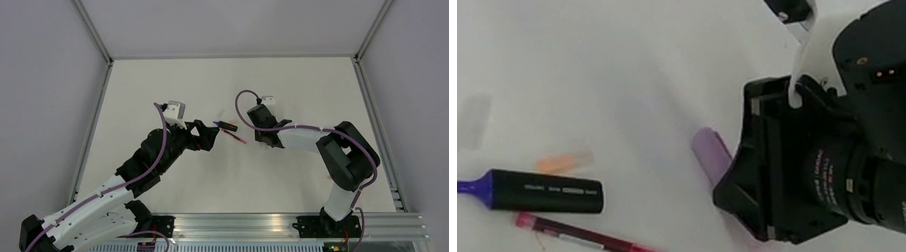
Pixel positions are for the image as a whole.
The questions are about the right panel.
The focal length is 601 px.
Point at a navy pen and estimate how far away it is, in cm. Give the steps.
Position in the image: (543, 191)
Opposite edges: (523, 211), (527, 173)
Apparent size = √((527 − 523)² + (211 − 173)²) = 38 px
Real size ≈ 2.5 cm
Distance = focal length × real size ÷ apparent size = 601 × 2.5 ÷ 38 = 39.5 cm
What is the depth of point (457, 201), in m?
0.376
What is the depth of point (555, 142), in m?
0.422
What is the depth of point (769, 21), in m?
0.573
